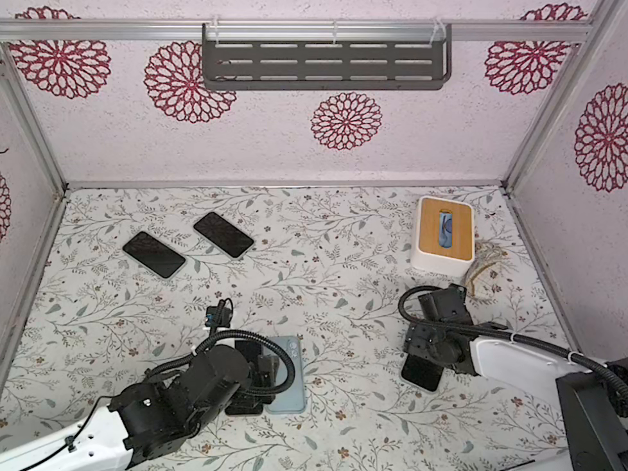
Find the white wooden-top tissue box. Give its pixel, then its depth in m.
(445, 228), 1.109 m
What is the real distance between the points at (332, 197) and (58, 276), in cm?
67.4
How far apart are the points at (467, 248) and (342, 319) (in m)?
0.32
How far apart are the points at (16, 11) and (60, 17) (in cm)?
8.0
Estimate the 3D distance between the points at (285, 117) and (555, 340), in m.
0.75
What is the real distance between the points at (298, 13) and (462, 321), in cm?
64.7
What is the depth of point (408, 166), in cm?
126.4
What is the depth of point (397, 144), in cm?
120.5
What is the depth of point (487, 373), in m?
0.64
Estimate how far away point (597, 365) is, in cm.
50.0
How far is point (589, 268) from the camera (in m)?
1.01
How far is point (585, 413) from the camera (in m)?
0.46
